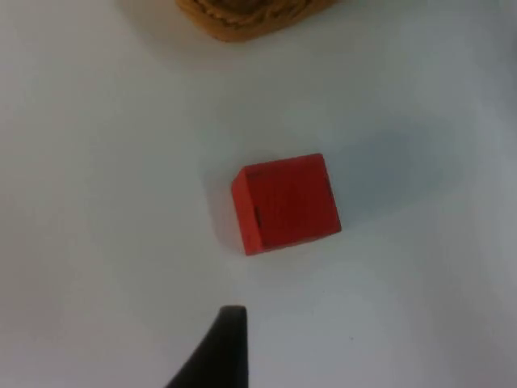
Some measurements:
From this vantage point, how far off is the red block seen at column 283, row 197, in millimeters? 280 millimeters
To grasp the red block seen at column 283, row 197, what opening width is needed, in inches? 2.4 inches
